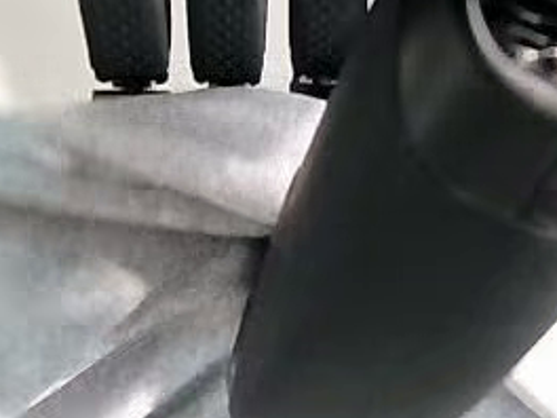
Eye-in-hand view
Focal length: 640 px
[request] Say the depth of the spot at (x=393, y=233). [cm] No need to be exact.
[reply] 6 centimeters
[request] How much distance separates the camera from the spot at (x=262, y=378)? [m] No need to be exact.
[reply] 0.09 meters
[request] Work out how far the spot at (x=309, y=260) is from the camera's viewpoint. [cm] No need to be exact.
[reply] 7 centimeters
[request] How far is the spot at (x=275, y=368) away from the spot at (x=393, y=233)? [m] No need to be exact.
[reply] 0.03 meters
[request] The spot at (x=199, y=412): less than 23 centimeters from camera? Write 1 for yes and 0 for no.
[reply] 1
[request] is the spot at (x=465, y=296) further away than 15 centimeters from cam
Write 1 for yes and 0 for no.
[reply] 0
